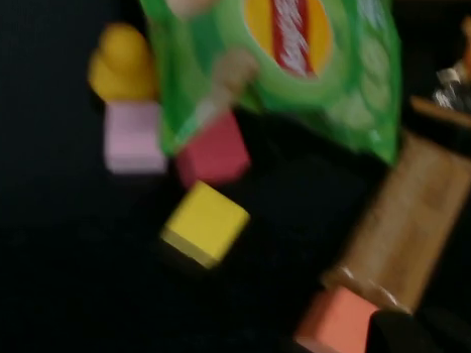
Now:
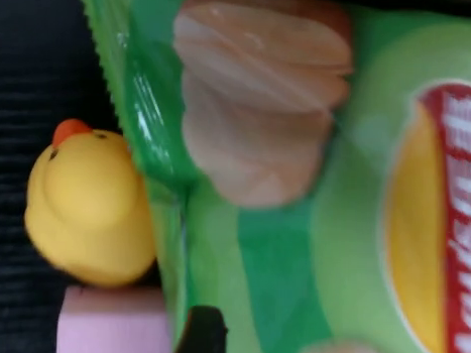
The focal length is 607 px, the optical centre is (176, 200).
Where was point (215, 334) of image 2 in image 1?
on the gripper
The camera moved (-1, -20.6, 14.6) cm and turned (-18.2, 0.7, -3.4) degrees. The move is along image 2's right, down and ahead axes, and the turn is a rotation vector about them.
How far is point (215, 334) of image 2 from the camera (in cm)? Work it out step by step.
Same point in image 1: it moves with the camera, so can't triangulate
Depth by eye ≈ 9.8 cm
